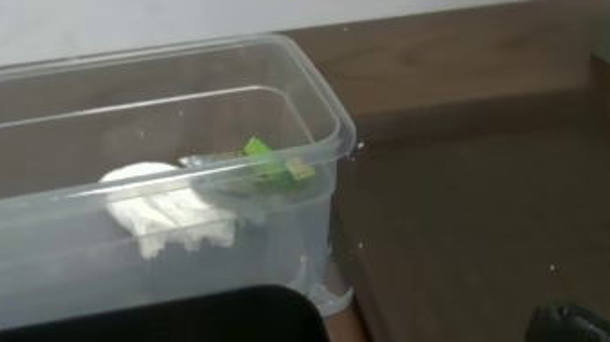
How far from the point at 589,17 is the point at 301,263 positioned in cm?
49.3

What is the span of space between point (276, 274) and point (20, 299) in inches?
4.75

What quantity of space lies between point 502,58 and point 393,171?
0.711 feet

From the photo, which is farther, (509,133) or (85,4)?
(85,4)

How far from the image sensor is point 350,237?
0.350 meters

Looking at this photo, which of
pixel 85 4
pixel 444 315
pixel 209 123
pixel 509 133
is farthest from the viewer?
pixel 85 4

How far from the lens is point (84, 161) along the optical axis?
1.196ft

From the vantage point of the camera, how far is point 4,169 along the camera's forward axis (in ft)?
1.146

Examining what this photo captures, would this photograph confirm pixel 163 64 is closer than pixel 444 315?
No

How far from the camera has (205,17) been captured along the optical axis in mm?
582

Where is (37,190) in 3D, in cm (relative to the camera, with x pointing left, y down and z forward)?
(17.1, 1.3, 36.5)

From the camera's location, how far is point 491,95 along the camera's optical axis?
0.496m

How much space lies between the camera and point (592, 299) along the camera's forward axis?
12.52 inches

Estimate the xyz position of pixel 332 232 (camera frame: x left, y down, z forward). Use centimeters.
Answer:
(-1.5, 3.6, 35.7)

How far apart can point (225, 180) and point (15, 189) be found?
183 millimetres

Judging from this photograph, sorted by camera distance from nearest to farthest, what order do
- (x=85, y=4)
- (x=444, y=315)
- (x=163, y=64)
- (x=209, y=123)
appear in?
(x=444, y=315), (x=163, y=64), (x=209, y=123), (x=85, y=4)

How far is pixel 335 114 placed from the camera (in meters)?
0.272

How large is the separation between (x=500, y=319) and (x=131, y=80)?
9.48 inches

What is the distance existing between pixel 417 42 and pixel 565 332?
0.521 meters

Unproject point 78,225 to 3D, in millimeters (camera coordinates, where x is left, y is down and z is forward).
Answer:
(96, 23, 245)

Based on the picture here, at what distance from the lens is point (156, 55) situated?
1.110 feet

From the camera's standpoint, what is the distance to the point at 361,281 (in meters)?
0.326

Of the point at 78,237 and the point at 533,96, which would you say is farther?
the point at 533,96
